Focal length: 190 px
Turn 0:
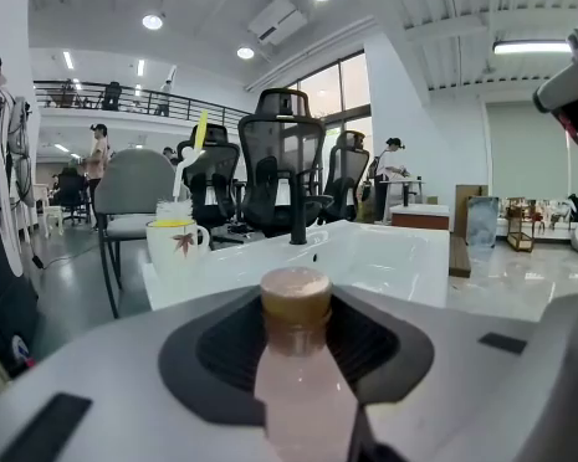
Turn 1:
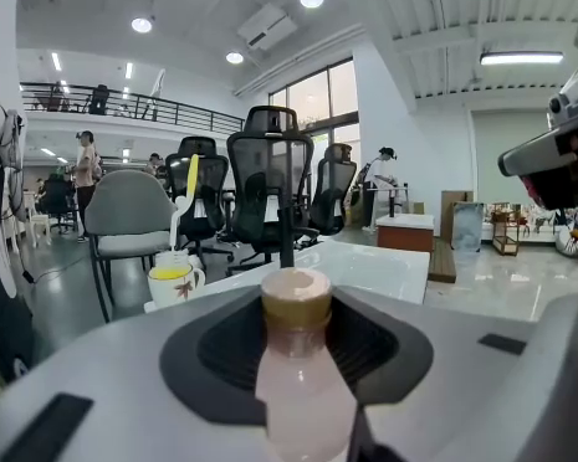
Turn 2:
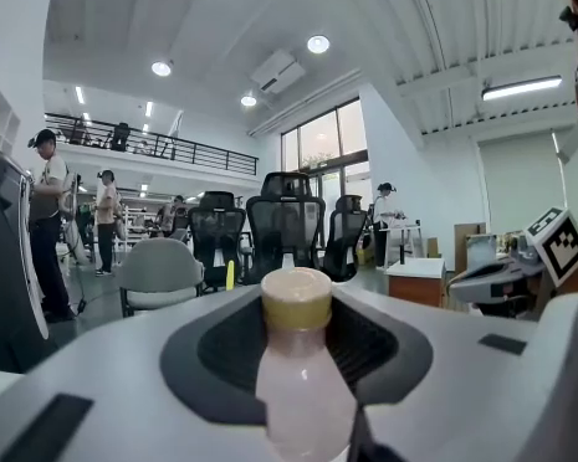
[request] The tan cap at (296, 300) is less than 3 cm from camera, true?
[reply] no
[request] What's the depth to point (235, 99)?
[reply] The depth is 505 cm.
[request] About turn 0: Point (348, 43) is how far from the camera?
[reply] Depth: 296 cm.
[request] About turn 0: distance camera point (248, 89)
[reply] It's 507 cm away.
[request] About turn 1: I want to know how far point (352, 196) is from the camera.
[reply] 339 cm, roughly.
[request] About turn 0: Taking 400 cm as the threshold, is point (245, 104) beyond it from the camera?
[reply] yes
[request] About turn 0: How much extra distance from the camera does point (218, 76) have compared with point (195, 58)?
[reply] About 71 cm further away.
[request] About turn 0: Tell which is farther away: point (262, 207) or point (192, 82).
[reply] Point (192, 82).
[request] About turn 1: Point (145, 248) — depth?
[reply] Somewhere near 82 cm.
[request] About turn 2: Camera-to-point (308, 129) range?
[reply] Somewhere near 519 cm.
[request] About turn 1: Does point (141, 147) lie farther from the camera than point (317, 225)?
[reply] yes
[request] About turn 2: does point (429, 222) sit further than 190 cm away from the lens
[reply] yes
